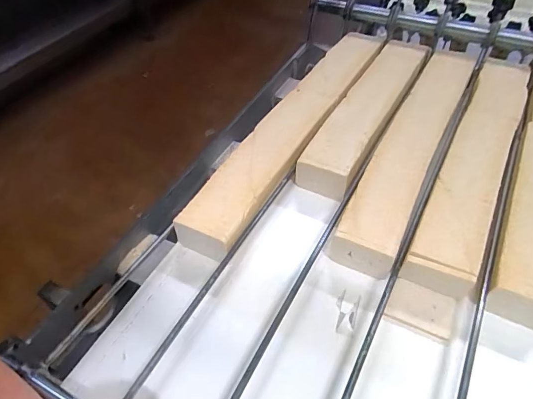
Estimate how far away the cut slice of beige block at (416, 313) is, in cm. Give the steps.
Edge pixels: (389, 298), (453, 323)
Physical size ≈ 8.0 cm
Size in pixels = sqrt((453 - 389)^2 + (323 - 298)^2) = 69 px
Focal length ≈ 390 px
Distance = focal length * physical size / size in pixels = 390 * 8.0 / 69 = 45.2 cm
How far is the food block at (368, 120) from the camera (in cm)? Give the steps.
Edge pixels: (403, 43), (311, 191)
Physical size ≈ 28.4 cm
Size in pixels = sqrt((403 - 311)^2 + (191 - 43)^2) = 174 px
Distance = focal length * physical size / size in pixels = 390 * 28.4 / 174 = 63.7 cm
